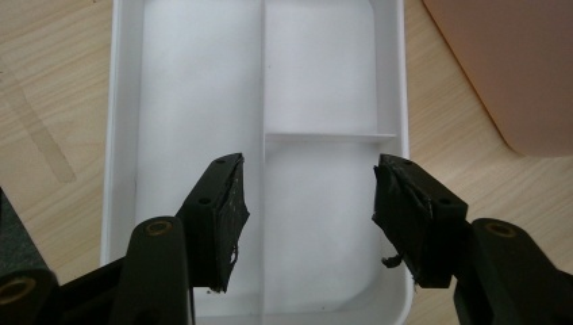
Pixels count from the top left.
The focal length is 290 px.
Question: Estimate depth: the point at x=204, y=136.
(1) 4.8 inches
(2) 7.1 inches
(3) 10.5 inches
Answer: 2

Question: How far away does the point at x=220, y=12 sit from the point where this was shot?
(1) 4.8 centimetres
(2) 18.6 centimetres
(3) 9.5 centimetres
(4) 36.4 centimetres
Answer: 2

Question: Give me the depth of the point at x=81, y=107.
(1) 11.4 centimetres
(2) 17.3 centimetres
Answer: 2

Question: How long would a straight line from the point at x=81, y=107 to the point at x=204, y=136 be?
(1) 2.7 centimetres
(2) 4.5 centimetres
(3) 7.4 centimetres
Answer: 3

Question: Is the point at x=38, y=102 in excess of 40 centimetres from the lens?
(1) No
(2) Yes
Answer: 1

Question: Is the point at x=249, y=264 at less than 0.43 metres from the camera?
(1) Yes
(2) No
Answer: 1

